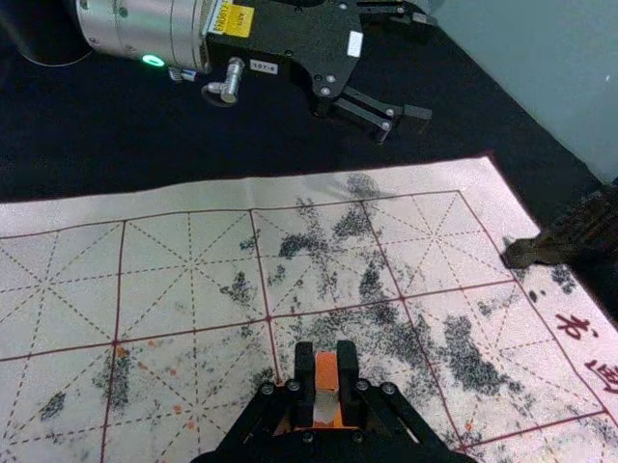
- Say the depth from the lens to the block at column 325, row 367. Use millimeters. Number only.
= 149
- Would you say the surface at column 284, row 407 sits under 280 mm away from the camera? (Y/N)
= Y
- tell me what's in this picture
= a gripper holds a small orange and white object over a smudged calligraphy practice sheet with printed grid squares, with another robot arm at the top.
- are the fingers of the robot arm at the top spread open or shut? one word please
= open
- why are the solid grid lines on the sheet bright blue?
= they're dark red, not blue
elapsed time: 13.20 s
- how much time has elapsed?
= 13.20 s have elapsed.
